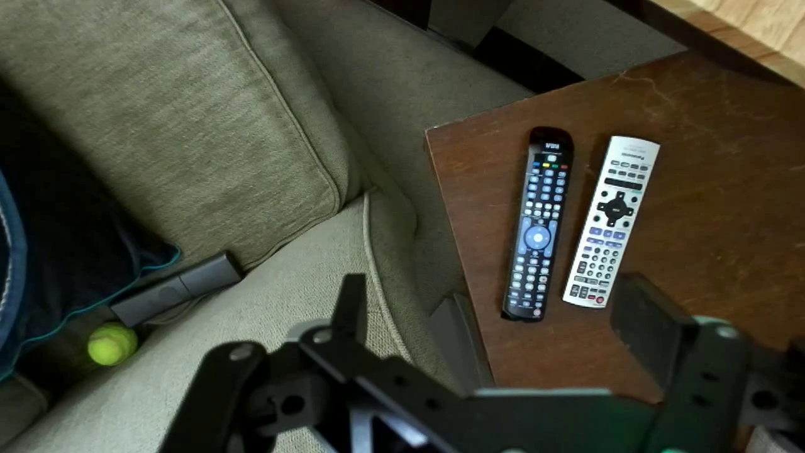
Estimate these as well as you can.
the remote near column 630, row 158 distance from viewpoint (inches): 18.9
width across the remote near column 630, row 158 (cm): 5.0
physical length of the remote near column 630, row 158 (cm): 19.1
